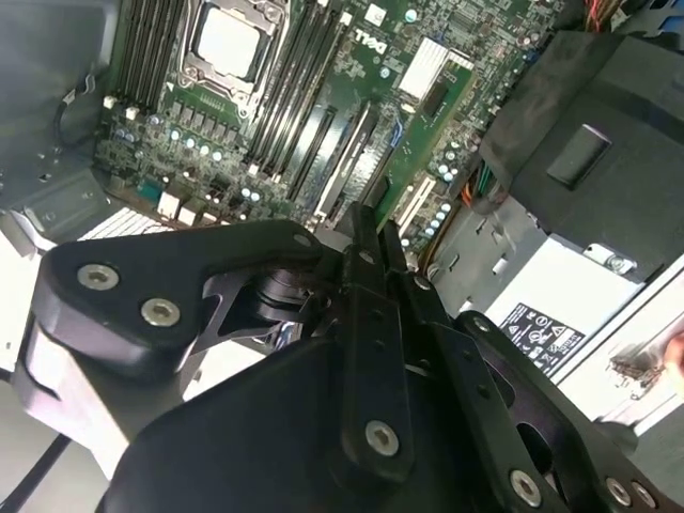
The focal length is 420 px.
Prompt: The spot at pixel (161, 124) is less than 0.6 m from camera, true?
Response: yes

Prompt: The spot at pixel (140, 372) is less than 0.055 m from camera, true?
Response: no

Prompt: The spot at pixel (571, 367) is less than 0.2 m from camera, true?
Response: no

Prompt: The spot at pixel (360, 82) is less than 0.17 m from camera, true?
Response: no

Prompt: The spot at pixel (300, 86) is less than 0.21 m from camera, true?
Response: no

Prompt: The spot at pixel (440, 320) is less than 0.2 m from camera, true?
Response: yes

